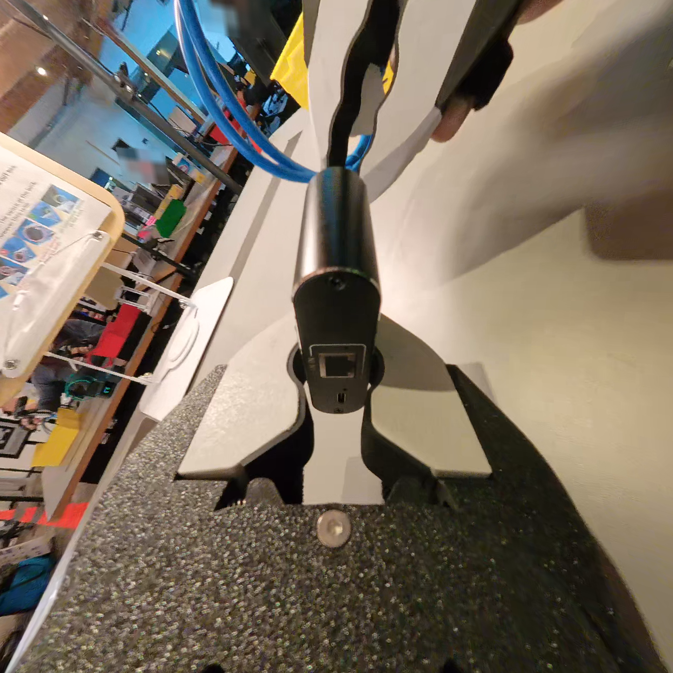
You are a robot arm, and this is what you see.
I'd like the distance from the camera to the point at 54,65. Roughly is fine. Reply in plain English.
Measured from the camera, the point at 54,65 is 4.77 meters away.
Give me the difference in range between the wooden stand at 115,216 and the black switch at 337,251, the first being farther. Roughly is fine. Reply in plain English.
The distance from the camera to the wooden stand at 115,216 exceeds that to the black switch at 337,251 by 0.35 meters.
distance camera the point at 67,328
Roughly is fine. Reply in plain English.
From the lens, the point at 67,328 is about 1.70 meters away.
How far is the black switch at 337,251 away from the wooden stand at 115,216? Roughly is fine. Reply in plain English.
The straight-line distance between the black switch at 337,251 and the wooden stand at 115,216 is 0.51 meters.
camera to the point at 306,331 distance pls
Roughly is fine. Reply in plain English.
The camera is separated from the point at 306,331 by 0.08 meters.
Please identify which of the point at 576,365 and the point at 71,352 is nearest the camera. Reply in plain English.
In this photo, of the point at 576,365 and the point at 71,352, the one closer to the camera is the point at 576,365.
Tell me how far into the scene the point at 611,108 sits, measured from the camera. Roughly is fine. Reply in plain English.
From where the picture was taken, the point at 611,108 is about 0.16 meters away.
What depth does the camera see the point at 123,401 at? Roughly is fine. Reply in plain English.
The point at 123,401 appears at a camera distance of 1.46 meters.
